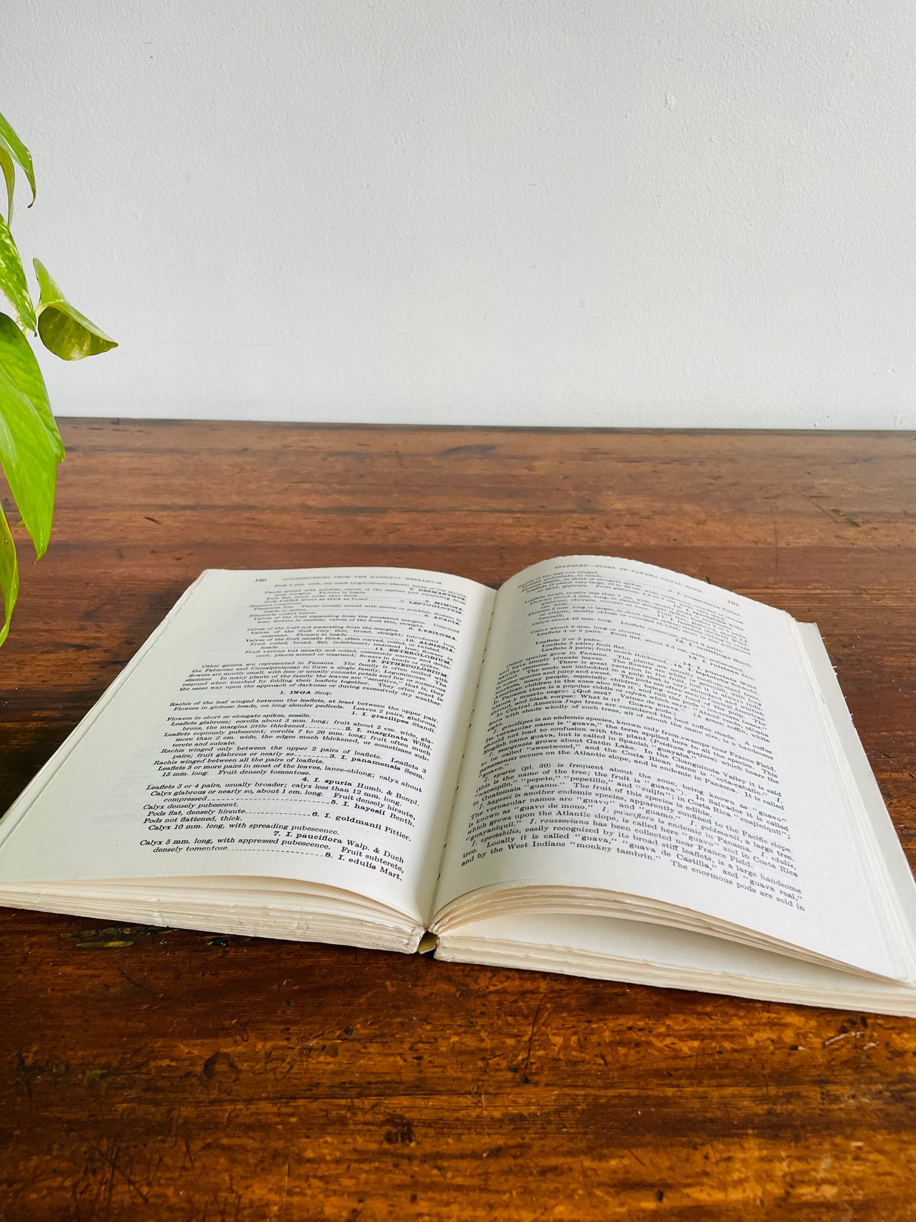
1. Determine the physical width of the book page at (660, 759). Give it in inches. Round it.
7 in
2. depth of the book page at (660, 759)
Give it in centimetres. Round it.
45 cm
